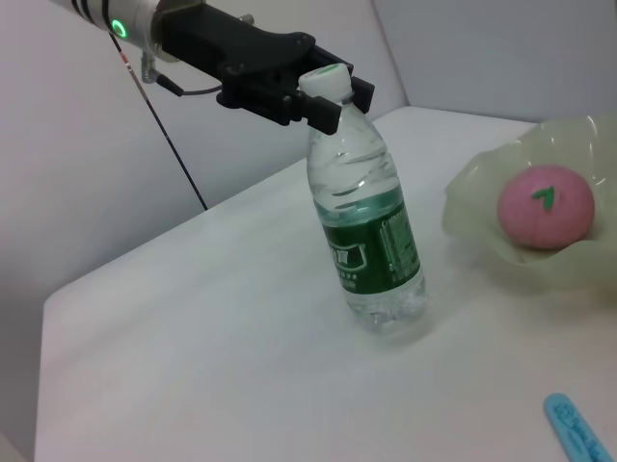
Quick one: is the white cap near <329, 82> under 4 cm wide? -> yes
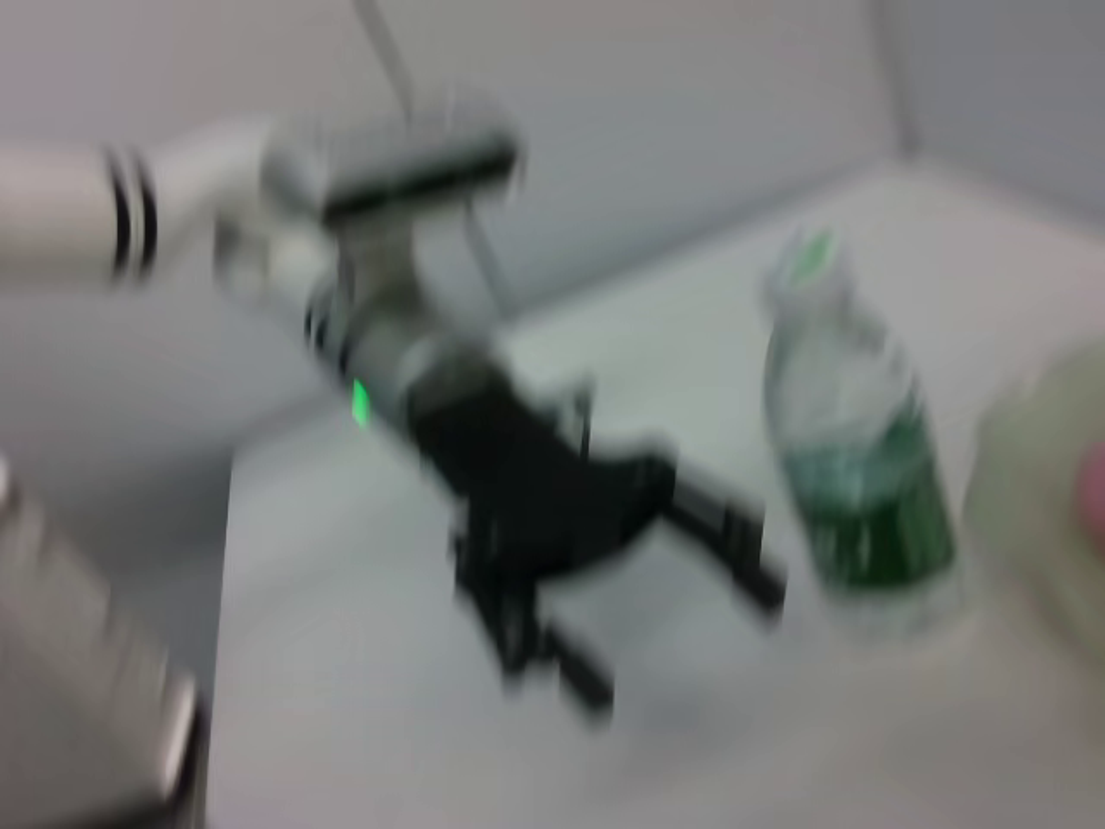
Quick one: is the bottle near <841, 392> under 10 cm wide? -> yes
